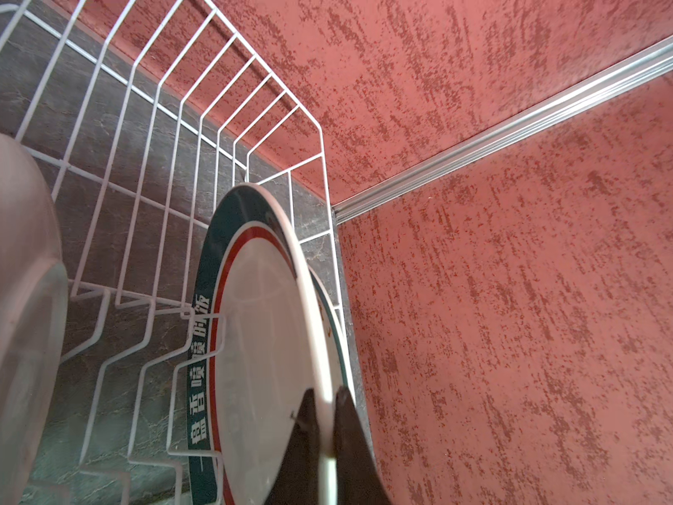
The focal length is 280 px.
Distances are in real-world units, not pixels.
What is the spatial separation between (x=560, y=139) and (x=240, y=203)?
60.1 centimetres

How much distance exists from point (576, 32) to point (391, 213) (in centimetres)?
38.3

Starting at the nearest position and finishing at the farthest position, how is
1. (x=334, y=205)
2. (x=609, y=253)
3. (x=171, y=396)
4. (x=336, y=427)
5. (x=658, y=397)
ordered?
(x=336, y=427) → (x=171, y=396) → (x=658, y=397) → (x=609, y=253) → (x=334, y=205)

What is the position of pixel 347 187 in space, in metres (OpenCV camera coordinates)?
(0.023, -0.139, 0.644)

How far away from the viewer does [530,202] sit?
1.718ft

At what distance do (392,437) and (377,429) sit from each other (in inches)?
1.18

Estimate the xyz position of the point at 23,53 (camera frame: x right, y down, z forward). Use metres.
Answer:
(-0.252, -0.149, 0.210)

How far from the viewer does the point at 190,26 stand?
29.4cm

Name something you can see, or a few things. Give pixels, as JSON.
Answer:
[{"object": "white green-lettered plate", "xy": [263, 349]}]

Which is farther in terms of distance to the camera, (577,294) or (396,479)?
(396,479)

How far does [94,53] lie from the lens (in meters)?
0.26

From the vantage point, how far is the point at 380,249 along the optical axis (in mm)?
653

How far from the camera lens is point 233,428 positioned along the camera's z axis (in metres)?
0.17

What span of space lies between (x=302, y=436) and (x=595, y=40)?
61.5 cm

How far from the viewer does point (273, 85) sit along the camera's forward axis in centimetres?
38.0

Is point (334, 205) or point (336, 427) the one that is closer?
point (336, 427)

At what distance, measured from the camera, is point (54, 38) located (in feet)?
0.77

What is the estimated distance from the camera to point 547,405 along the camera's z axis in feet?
1.49
